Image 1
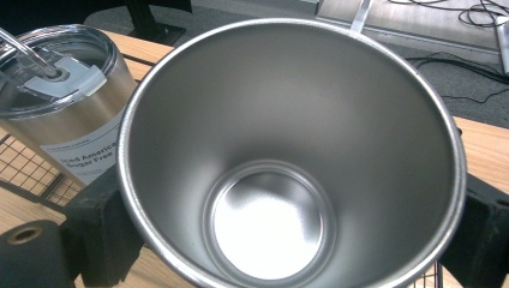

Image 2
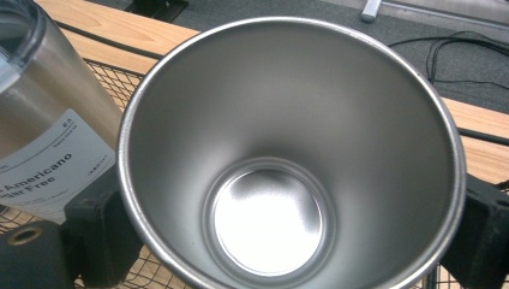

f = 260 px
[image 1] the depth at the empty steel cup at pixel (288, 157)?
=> roughly 11.9 centimeters
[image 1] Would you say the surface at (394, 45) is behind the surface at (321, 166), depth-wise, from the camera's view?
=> yes
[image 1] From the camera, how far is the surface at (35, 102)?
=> roughly 15.1 centimeters
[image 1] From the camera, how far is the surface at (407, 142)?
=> roughly 8.0 centimeters
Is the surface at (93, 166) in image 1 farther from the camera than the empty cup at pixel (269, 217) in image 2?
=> yes
